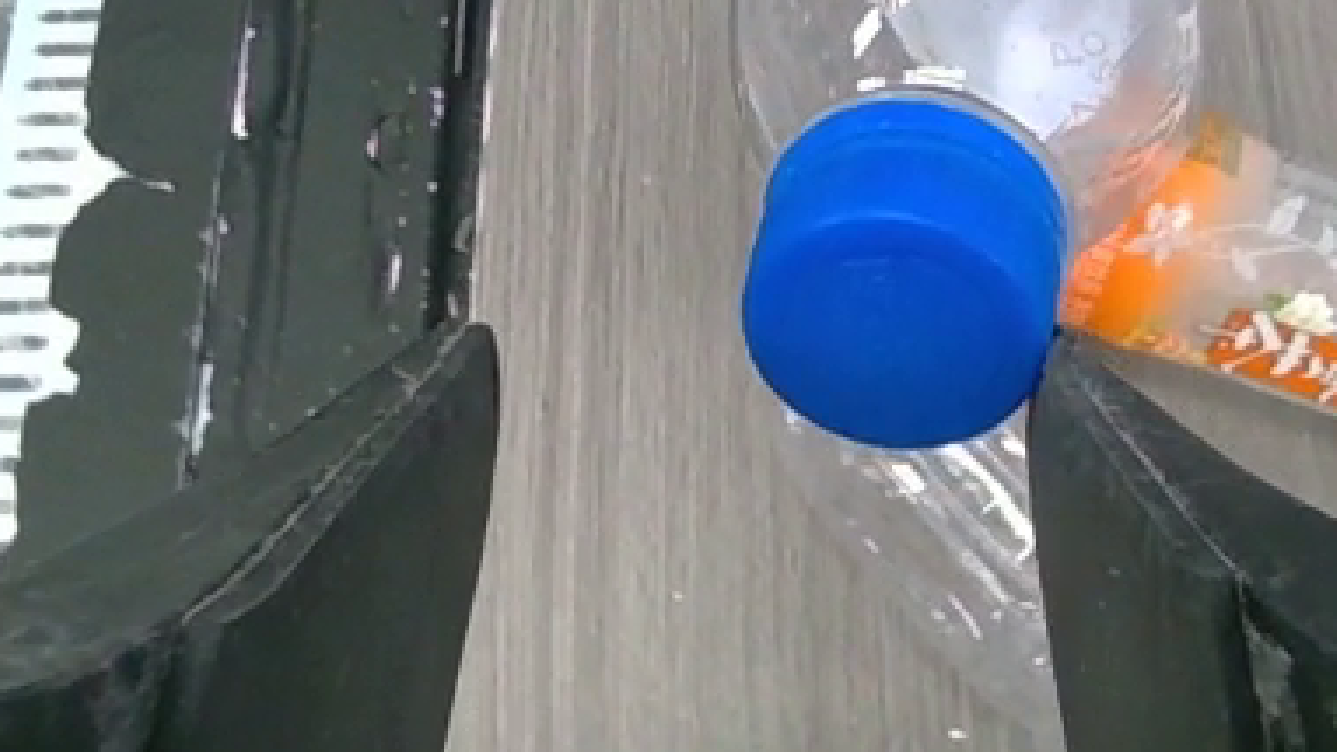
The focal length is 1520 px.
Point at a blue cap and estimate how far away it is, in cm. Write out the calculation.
Pixel: (911, 239)
Opposite edges: (870, 440), (944, 106)
Apparent size = sqrt((944 - 870)**2 + (440 - 106)**2) = 342 px
Physical size ~ 3.3 cm
Depth = focal length * physical size / apparent size = 1520 * 3.3 / 342 = 14.7 cm
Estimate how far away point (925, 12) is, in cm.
16.5
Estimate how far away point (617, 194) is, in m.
0.428
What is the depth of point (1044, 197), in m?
0.145
